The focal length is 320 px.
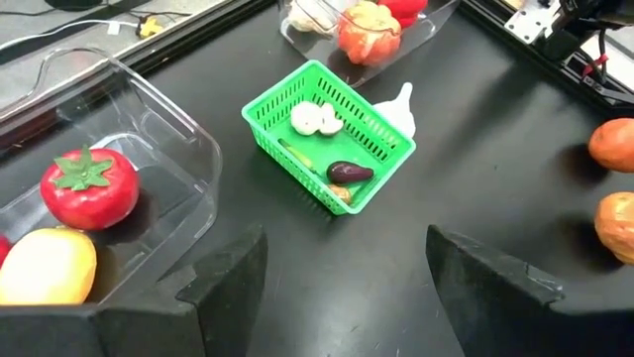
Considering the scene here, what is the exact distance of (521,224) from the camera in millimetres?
392

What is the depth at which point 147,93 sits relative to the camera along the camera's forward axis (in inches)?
10.35

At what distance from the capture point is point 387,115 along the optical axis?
379 millimetres

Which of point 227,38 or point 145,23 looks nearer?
point 227,38

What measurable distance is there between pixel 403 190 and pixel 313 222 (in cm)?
11.7

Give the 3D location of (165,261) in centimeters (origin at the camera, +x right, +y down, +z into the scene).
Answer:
(-13.4, 6.9, 27.8)

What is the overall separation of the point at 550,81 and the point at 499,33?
11.6 cm

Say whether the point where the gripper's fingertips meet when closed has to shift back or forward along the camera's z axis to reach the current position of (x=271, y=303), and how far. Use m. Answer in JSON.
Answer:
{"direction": "forward", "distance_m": 0.195}

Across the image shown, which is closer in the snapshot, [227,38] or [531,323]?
[531,323]

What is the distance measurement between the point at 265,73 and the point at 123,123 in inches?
6.94

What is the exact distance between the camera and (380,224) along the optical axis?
35.8cm

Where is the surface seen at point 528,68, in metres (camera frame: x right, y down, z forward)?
(0.342, -0.185, 0.520)

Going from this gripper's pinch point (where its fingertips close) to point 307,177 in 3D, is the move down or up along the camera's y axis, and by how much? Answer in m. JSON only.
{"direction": "up", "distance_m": 0.024}

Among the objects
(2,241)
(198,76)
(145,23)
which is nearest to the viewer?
(2,241)

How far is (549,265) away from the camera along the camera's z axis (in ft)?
1.234

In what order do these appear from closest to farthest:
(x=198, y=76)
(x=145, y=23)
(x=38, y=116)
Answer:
(x=38, y=116) < (x=198, y=76) < (x=145, y=23)

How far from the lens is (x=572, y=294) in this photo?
0.201ft

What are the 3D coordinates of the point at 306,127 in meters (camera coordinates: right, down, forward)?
(-0.015, -0.061, 0.363)

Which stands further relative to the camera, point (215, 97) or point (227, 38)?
point (227, 38)

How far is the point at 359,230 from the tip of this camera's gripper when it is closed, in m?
0.246

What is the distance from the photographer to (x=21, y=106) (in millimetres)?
315

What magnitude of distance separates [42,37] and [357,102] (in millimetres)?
1670

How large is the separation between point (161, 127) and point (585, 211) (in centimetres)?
52.1

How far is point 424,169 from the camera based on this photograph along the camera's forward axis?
1.311 feet

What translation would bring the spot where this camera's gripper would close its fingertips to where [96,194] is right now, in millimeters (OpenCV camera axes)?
(-187, -9, 142)

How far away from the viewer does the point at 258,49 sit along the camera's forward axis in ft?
1.403

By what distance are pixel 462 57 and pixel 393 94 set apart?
15.6 cm
